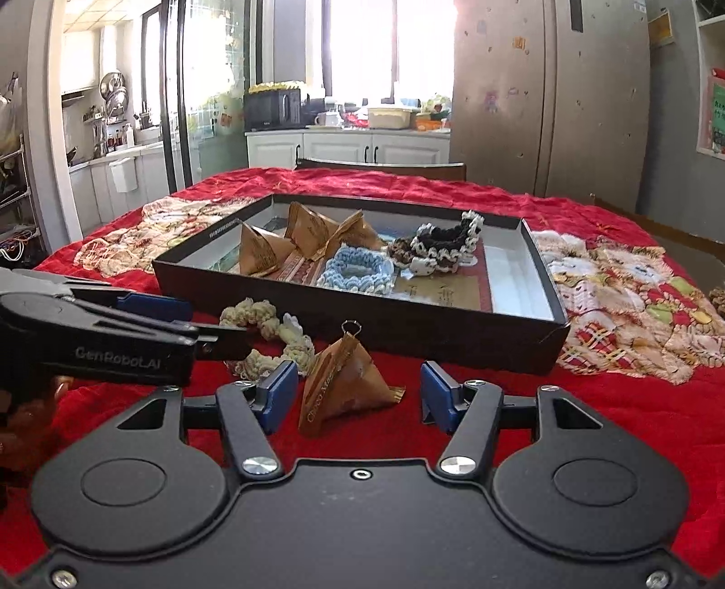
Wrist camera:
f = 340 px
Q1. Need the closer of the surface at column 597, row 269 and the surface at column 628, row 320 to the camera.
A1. Of the surface at column 597, row 269 and the surface at column 628, row 320, nearest the camera position is the surface at column 628, row 320.

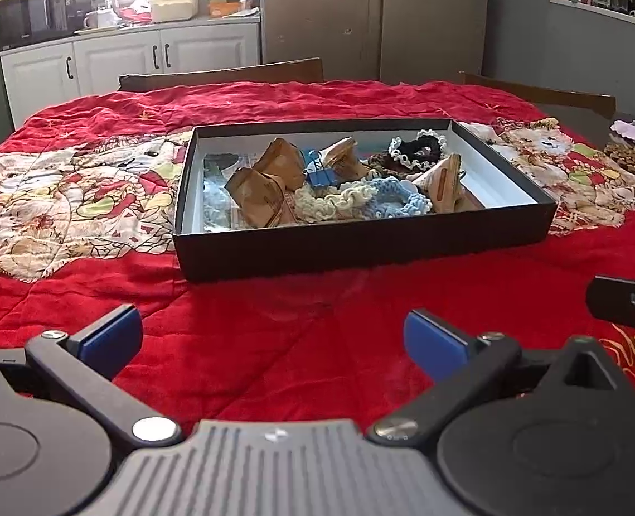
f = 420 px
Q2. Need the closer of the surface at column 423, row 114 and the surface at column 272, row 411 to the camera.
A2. Of the surface at column 423, row 114 and the surface at column 272, row 411, nearest the camera position is the surface at column 272, row 411.

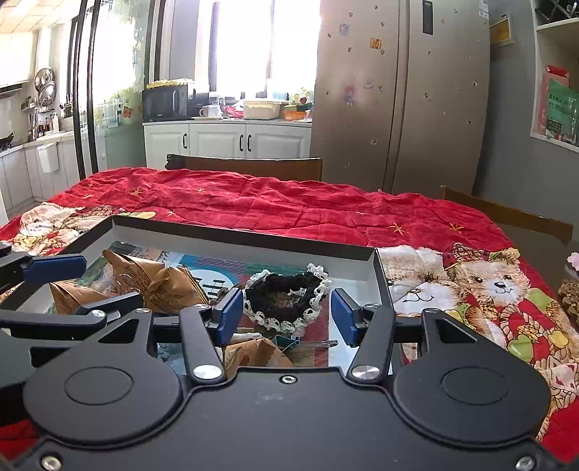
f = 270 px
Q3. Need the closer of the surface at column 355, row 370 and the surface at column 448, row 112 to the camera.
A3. Of the surface at column 355, row 370 and the surface at column 448, row 112, nearest the camera position is the surface at column 355, row 370.

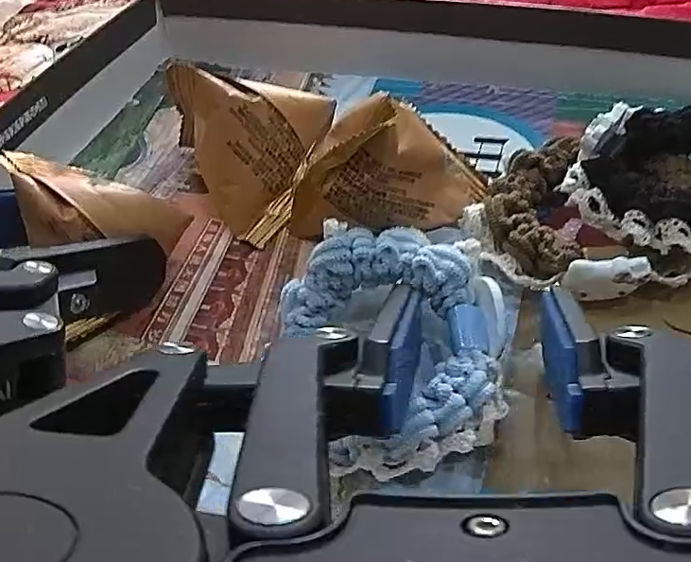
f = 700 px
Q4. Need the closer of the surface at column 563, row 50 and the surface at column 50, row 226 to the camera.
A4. Of the surface at column 563, row 50 and the surface at column 50, row 226, nearest the camera position is the surface at column 50, row 226.

